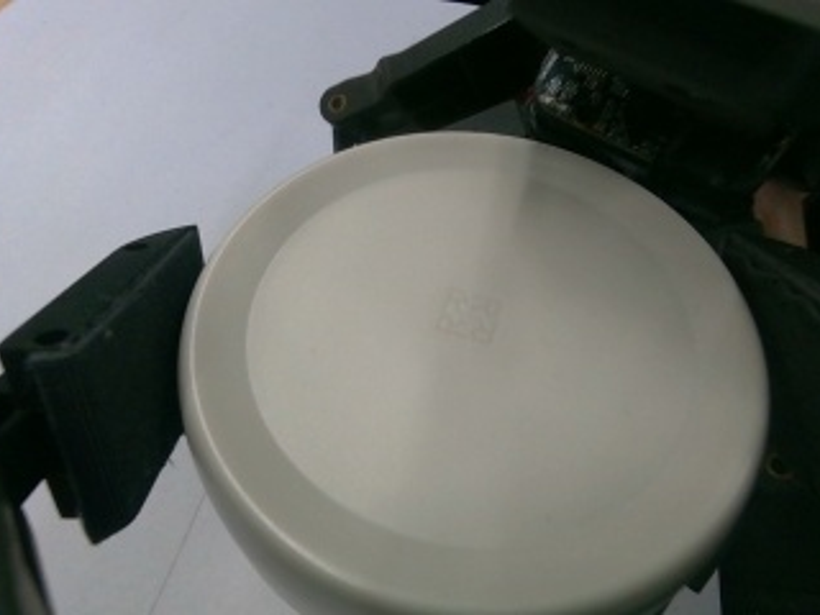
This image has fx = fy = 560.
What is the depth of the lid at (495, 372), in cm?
7.4
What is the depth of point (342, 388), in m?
0.071
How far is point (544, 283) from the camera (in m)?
0.080
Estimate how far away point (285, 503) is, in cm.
6.3
